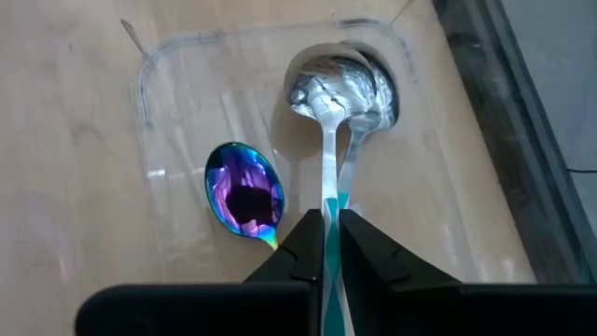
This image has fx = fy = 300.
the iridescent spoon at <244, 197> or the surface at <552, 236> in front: The iridescent spoon at <244, 197>
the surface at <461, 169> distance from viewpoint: 16.9 cm
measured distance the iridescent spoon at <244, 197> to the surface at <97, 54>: 9.9 cm
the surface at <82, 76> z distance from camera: 13.7 cm
